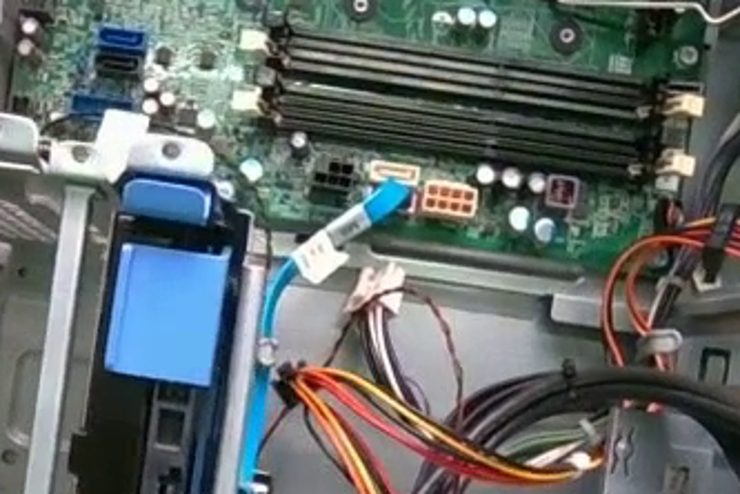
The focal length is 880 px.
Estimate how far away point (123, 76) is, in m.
0.31
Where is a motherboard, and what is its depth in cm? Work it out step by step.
Pixel: (327, 5)
Edge pixels: (16, 51), (703, 51)
Apparent size = 703 - 16 = 687 px
Actual size: about 24.4 cm
Distance from the camera = focal length * actual size / apparent size = 880 * 24.4 / 687 = 31.3 cm
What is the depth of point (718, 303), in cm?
27.2
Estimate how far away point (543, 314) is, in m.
0.33
